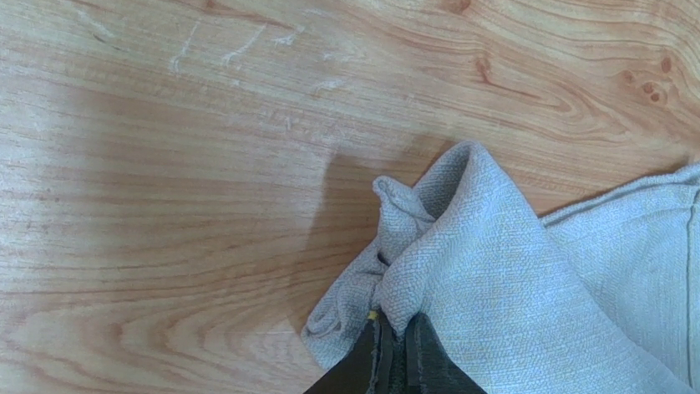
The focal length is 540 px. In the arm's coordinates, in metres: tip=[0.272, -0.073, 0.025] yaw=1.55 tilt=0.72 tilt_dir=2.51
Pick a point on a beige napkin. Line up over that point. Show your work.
Beige napkin: pixel (538, 304)
Going straight down, the gripper lands at: (370, 302)
Gap right in the picture: about 0.049 m
Gap up in the picture: about -0.001 m
Picture right, in the arm's axes = (cos(yaw), sin(yaw)) = (cos(1.55), sin(1.55)) = (0.021, 1.000)
Picture up, in the arm's axes = (-sin(yaw), cos(yaw)) = (-1.000, 0.021)
Move = gap right * picture right + gap up * picture up = 0.049 * (0.021, 1.000) + (-0.001) * (-1.000, 0.021) = (0.002, 0.049) m
Goal = tip + move = (0.272, -0.073) + (0.002, 0.049) = (0.274, -0.024) m
Length of the move = sqrt(0.002^2 + 0.049^2) = 0.049 m
Lined up already (within 0.02 m)? 0.049 >= 0.02, so no
